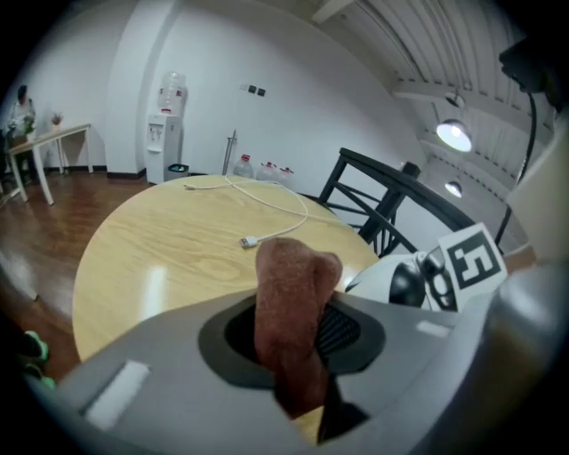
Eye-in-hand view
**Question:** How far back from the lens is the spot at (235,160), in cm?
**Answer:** 149.4 centimetres.

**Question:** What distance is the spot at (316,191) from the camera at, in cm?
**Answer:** 205.2 centimetres.

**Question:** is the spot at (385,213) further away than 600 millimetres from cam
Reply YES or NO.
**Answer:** YES.

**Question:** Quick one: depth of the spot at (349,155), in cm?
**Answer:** 67.8 centimetres.

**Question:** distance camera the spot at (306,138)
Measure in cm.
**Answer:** 154.8 centimetres.

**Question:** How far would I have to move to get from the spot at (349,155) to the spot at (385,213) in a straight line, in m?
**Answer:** 0.932 metres.

